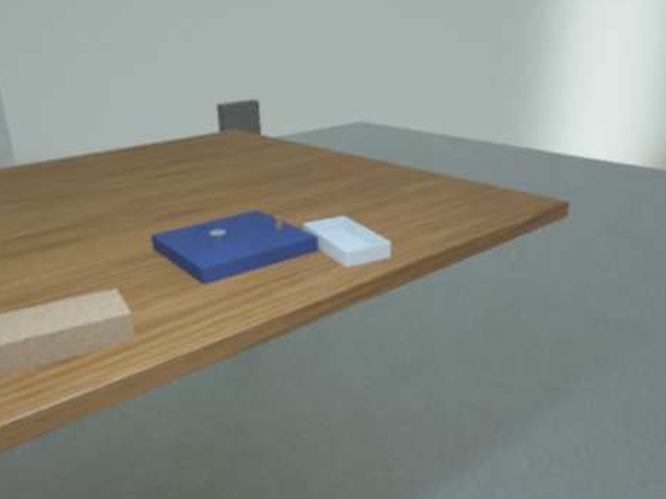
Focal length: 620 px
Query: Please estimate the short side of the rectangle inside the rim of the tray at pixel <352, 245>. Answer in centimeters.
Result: 7.0 centimetres.
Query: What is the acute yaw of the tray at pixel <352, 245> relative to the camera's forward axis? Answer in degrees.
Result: 27°.
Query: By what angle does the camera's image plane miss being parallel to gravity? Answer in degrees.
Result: 21°.
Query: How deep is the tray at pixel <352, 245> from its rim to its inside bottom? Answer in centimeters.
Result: 2.1 centimetres.
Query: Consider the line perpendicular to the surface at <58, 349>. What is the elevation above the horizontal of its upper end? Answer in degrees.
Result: 0°.
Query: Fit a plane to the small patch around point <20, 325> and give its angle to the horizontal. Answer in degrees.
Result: 0°.
